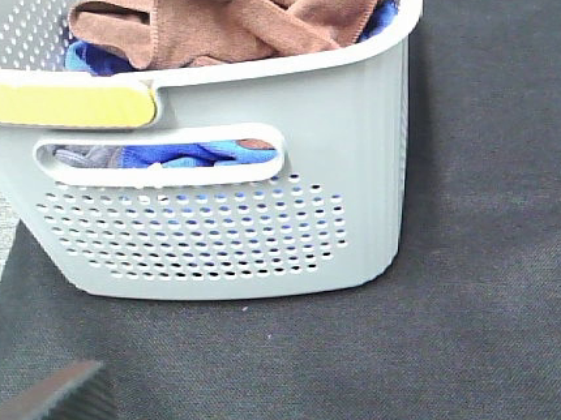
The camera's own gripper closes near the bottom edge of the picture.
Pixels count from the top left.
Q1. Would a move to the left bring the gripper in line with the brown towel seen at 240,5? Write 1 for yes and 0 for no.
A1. 1

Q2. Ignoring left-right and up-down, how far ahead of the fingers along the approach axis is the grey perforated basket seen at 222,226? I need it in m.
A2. roughly 0.239 m

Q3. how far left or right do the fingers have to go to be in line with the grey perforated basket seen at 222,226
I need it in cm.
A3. left: 8.2 cm

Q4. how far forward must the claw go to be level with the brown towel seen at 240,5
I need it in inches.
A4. roughly 14.2 in

